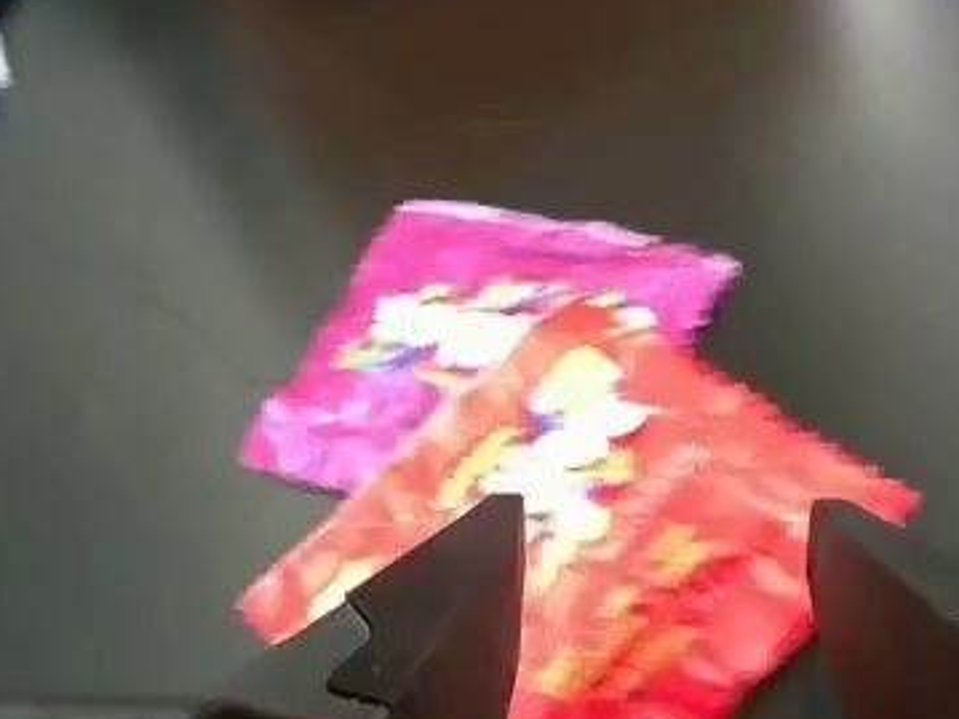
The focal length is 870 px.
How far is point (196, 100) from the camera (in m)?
0.25
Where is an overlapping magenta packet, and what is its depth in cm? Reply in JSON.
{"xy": [468, 265], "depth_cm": 18.9}
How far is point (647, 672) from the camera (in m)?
0.13
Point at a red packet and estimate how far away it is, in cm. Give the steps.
Pixel: (666, 474)
Endpoints: (439, 411), (734, 713)
Size in the image = √((734 − 439)² + (713 − 411)²) = 422 px
Actual size ≈ 7.4 cm
Depth = focal length × actual size ÷ size in the image = 870 × 7.4 ÷ 422 = 15.3 cm
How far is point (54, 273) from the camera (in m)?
0.21
